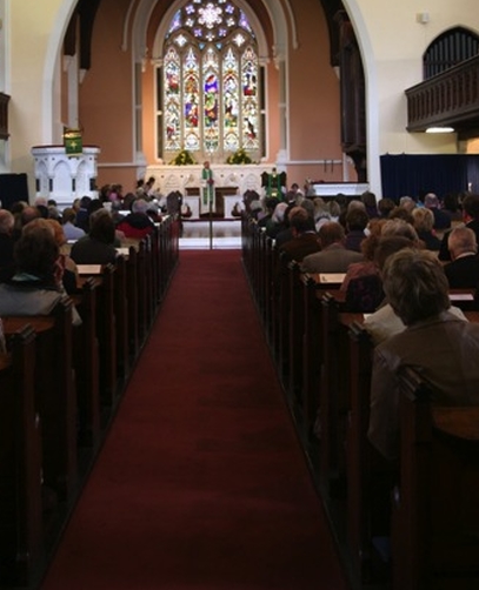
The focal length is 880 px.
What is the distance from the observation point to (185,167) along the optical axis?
2295 centimetres

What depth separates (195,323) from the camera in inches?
346

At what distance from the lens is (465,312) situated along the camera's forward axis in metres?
4.54

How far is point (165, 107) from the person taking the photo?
24.5 m

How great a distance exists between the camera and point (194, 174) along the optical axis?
75.2ft

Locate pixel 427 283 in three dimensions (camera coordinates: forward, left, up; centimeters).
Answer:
(279, -60, 4)

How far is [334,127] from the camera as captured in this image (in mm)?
22259

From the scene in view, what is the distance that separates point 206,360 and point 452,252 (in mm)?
2316

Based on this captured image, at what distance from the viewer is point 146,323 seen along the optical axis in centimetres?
839

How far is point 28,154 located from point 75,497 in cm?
1389

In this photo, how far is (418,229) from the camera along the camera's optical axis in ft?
23.6

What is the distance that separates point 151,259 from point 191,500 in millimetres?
5450

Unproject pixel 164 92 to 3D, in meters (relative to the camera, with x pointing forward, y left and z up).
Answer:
(24.45, 2.12, 5.72)

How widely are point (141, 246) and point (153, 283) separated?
1.18 m

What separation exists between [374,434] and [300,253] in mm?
4580

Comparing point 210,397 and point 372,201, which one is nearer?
point 210,397

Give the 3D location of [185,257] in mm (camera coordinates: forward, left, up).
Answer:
(14585, 902, 619)

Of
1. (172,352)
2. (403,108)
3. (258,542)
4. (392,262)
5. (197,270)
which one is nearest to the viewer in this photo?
(392,262)

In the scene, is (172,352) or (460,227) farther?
(172,352)

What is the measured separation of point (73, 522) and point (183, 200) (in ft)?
61.0

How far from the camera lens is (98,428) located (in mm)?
4954

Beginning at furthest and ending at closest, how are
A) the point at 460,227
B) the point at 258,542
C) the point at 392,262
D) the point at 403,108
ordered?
the point at 403,108 > the point at 460,227 > the point at 258,542 > the point at 392,262

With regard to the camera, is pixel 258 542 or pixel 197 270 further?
pixel 197 270
